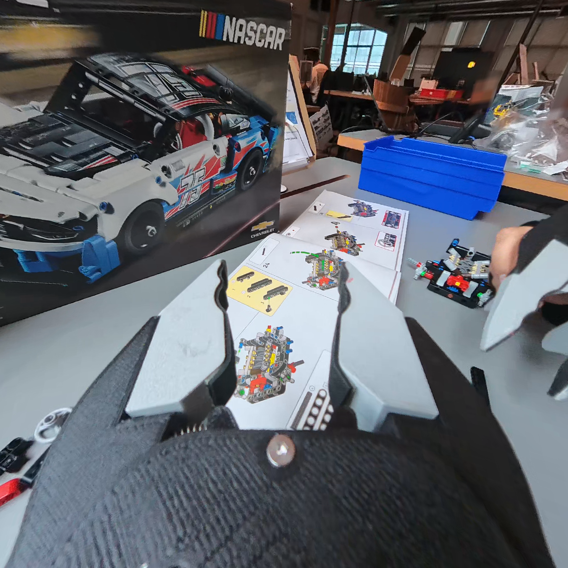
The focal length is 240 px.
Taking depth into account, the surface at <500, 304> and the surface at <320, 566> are 0.22 meters apart.
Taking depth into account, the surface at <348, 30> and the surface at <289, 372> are 6.98 meters apart.
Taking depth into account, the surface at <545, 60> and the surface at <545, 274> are 8.20 meters apart.
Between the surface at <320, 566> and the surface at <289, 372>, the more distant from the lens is the surface at <289, 372>.
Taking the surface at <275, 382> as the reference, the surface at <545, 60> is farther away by 4.60 meters.
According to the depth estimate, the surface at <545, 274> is 0.18 meters from the camera.
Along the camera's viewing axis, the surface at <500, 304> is 0.18 meters out.
